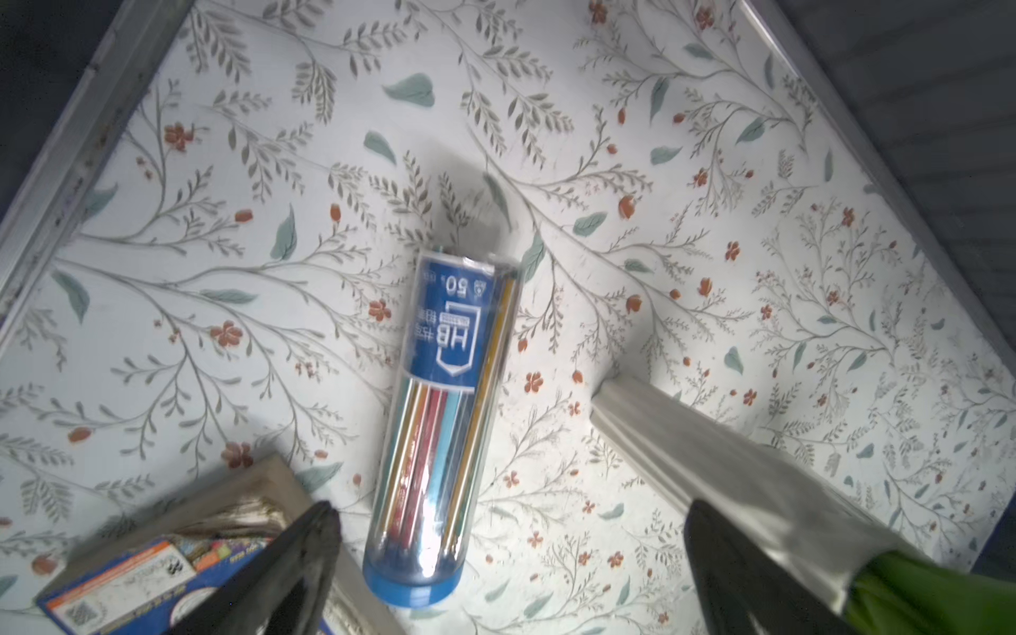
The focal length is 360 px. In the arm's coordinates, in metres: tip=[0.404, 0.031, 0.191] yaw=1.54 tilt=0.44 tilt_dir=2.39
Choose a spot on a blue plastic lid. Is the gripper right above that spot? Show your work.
Blue plastic lid: pixel (407, 596)
Where the gripper would land: (449, 385)
Error right in the picture: about -0.027 m
Error up in the picture: about -0.117 m
Picture right, in the arm's axes = (cos(yaw), sin(yaw)) = (cos(1.54), sin(1.54)) = (0.031, 1.000)
Picture up, in the arm's axes = (-sin(yaw), cos(yaw)) = (-1.000, 0.031)
Move = error right * picture right + error up * picture up = -0.027 * (0.031, 1.000) + (-0.117) * (-1.000, 0.031) = (0.116, -0.031) m
New position = tip + move = (0.404, 0.031) + (0.116, -0.031) = (0.520, 0.000) m
Distance to move = sqrt(0.116^2 + (-0.031)^2) = 0.120 m
Lined up (within 0.02 m)? 0.120 >= 0.02, so no
